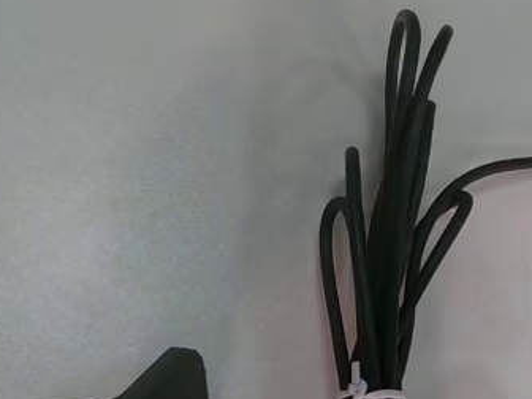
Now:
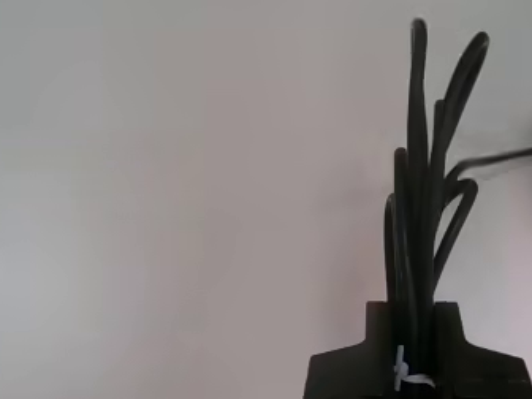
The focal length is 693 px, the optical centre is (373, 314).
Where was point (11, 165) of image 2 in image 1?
[164, 76]
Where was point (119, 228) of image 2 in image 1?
[292, 148]
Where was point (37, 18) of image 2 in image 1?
out of view
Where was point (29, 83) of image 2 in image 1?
out of view
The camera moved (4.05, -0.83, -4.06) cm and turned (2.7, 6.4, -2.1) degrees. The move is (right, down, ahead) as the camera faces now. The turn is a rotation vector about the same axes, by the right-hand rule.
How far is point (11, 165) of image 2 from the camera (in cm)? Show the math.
Match in image 1: (164, 76)
Lens distortion: small
Corrected for the turn = (164, 76) rotated by (-2.7, -6.4, 2.1) degrees = (89, 94)
Shift in x = 89 − 11 = 78 px
Pixels from centre = 89 − 373 = -284 px
Depth = (focal length × move right − pixels from centre × move ahead) / shift = (693 × 4.05 − (-284) × (-4.06)) / 78 = (2806.65 − 1153.04) / 78 = 1653.61 / 78 = 21.2 cm
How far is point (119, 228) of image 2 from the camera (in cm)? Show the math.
Match in image 1: (292, 148)
Lens distortion: small
Corrected for the turn = (292, 148) rotated by (-2.7, -6.4, 2.1) degrees = (219, 175)
Shift in x = 219 − 119 = 100 px
Pixels from centre = 219 − 373 = -154 px
Depth = (focal length × move right − pixels from centre × move ahead) / shift = (693 × 4.05 − (-154) × (-4.06)) / 100 = (2806.65 − 625.24) / 100 = 2181.41 / 100 = 21.8 cm
